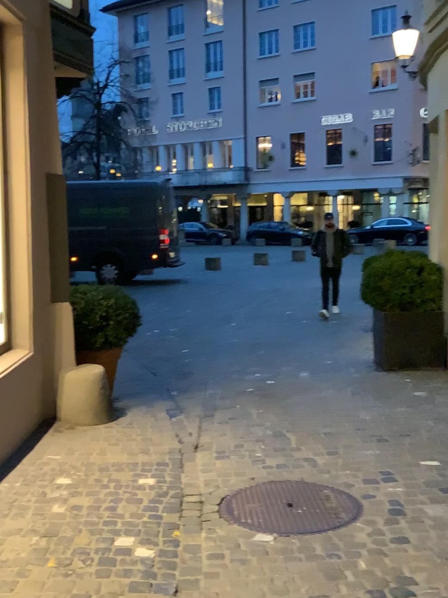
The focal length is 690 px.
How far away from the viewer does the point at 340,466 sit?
4146 mm

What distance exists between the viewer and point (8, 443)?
437cm

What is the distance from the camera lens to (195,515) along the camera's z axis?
3.50 meters

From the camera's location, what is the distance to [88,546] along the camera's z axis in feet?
10.2

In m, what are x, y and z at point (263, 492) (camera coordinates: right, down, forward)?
(0.21, 1.04, 3.78)

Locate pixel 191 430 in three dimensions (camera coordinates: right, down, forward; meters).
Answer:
(-0.23, 0.93, 4.94)

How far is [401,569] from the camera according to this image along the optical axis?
2849mm

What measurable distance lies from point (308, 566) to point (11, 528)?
1398 mm

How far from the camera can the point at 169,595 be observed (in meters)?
2.72

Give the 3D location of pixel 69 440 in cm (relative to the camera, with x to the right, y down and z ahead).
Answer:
(-104, 95, 470)

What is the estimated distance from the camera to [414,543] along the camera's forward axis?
3.07 meters

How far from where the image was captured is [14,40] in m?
4.71

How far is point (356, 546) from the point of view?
121 inches
